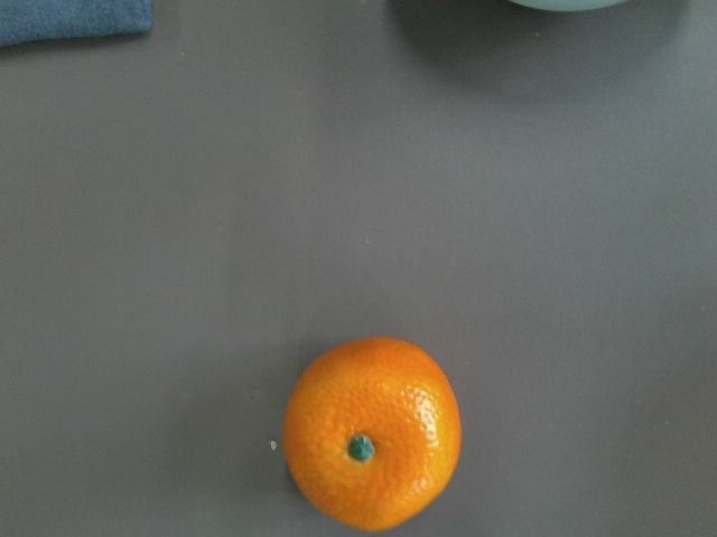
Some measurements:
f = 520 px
Input: Depth to the orange, please. Roughly is fine.
Output: approx. 189 mm
Input: From this photo, how wide is the orange? Roughly is fine.
Output: approx. 70 mm
